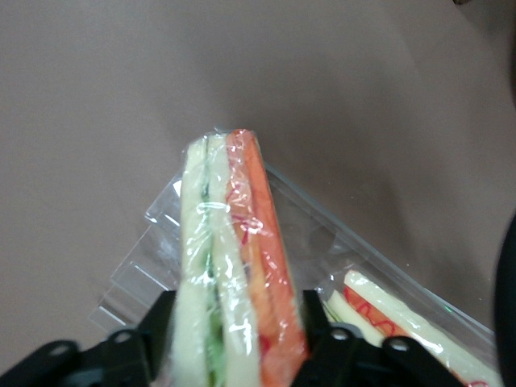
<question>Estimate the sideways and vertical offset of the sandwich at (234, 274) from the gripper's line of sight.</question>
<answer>0.2 cm left / 2.2 cm up</answer>
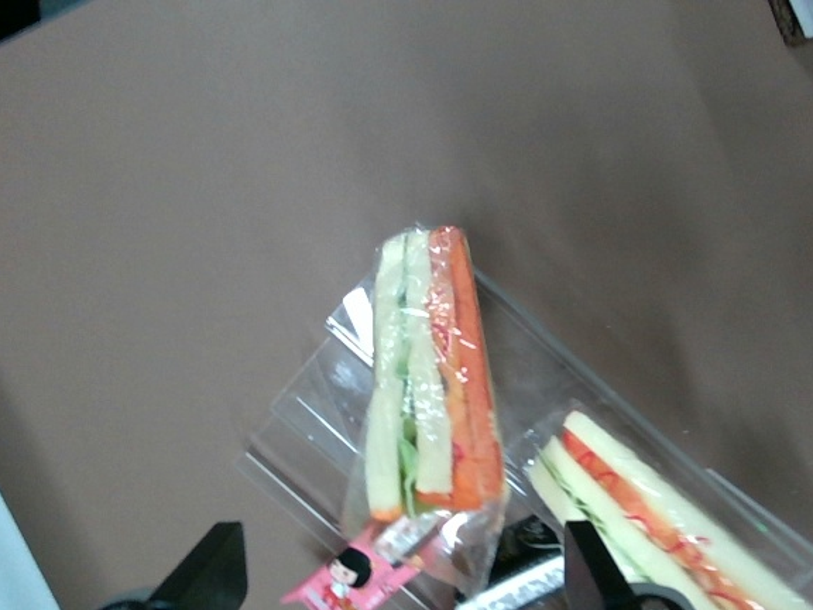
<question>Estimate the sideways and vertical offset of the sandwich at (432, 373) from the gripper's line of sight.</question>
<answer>0.5 cm right / 3.1 cm up</answer>
